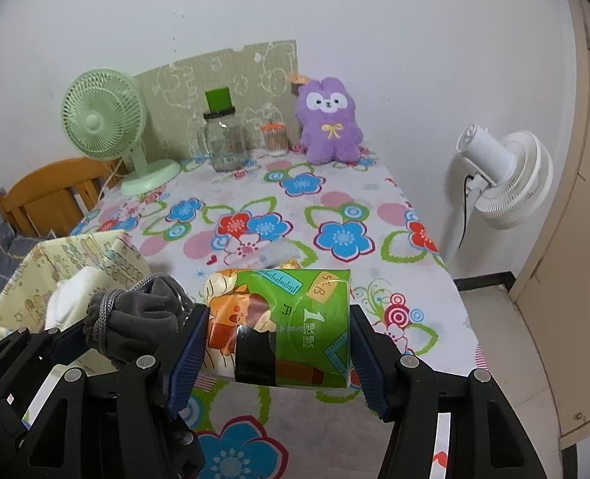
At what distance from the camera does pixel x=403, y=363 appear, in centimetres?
7.3 cm from the camera.
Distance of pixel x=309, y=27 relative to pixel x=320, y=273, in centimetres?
It's about 63.2 cm.
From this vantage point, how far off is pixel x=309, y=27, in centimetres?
Depth: 47.5 cm.
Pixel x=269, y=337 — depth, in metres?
Depth: 0.103 m.
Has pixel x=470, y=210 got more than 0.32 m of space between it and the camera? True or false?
true
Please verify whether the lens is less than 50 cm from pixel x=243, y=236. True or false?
true
